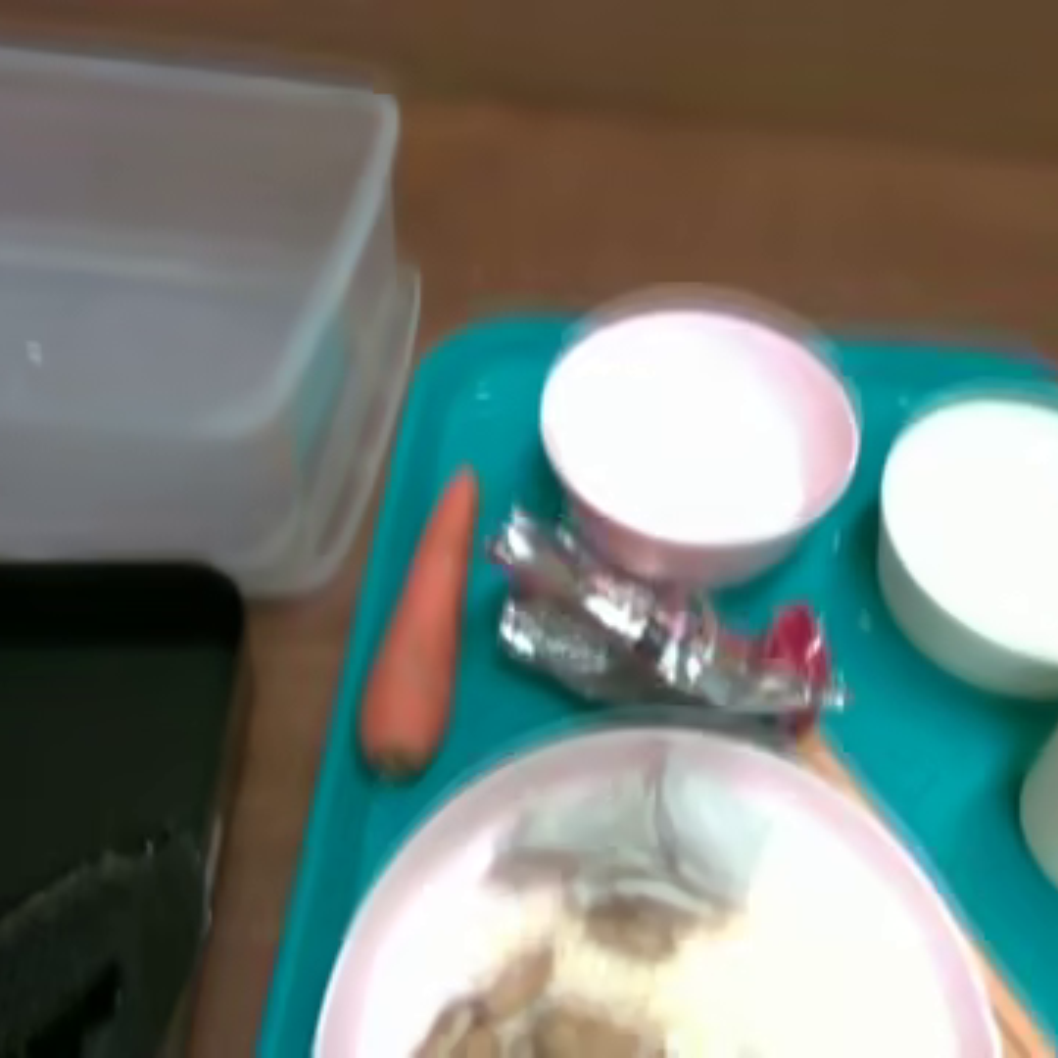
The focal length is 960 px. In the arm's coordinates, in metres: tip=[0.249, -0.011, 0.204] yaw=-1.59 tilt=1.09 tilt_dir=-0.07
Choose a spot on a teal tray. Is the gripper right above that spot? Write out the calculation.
Teal tray: pixel (938, 745)
Where the gripper would land: below the picture
Error right in the picture ~ 0.121 m
Error up in the picture ~ 0.110 m
Picture right, in the arm's axes = (cos(yaw), sin(yaw)) = (cos(-1.59), sin(-1.59)) = (-0.019, -1.000)
Picture up, in the arm's axes = (-sin(yaw), cos(yaw)) = (1.000, -0.019)
Move = error right * picture right + error up * picture up = 0.121 * (-0.019, -1.000) + 0.110 * (1.000, -0.019) = (0.108, -0.123) m
Goal = tip + move = (0.249, -0.011) + (0.108, -0.123) = (0.357, -0.134) m
Length of the move = sqrt(0.108**2 + (-0.123)**2) = 0.164 m
Lined up (within 0.02 m)? 0.164 >= 0.02, so no
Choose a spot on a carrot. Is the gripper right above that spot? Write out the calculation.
Carrot: pixel (415, 662)
Where the gripper would land: below the picture
Error right in the picture ~ -0.060 m
Error up in the picture ~ 0.118 m
Picture right, in the arm's axes = (cos(yaw), sin(yaw)) = (cos(-1.59), sin(-1.59)) = (-0.019, -1.000)
Picture up, in the arm's axes = (-sin(yaw), cos(yaw)) = (1.000, -0.019)
Move = error right * picture right + error up * picture up = -0.060 * (-0.019, -1.000) + 0.118 * (1.000, -0.019) = (0.119, 0.058) m
Goal = tip + move = (0.249, -0.011) + (0.119, 0.058) = (0.368, 0.047) m
Length of the move = sqrt(0.119**2 + 0.058**2) = 0.132 m
Lined up (within 0.02 m)? 0.132 >= 0.02, so no
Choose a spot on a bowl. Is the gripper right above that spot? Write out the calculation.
Bowl: pixel (1044, 539)
Where the gripper would land: below the picture
Error right in the picture ~ 0.169 m
Error up in the picture ~ 0.189 m
Picture right, in the arm's axes = (cos(yaw), sin(yaw)) = (cos(-1.59), sin(-1.59)) = (-0.019, -1.000)
Picture up, in the arm's axes = (-sin(yaw), cos(yaw)) = (1.000, -0.019)
Move = error right * picture right + error up * picture up = 0.169 * (-0.019, -1.000) + 0.189 * (1.000, -0.019) = (0.186, -0.173) m
Goal = tip + move = (0.249, -0.011) + (0.186, -0.173) = (0.435, -0.184) m
Length of the move = sqrt(0.186**2 + (-0.173)**2) = 0.254 m
Lined up (within 0.02 m)? 0.254 >= 0.02, so no
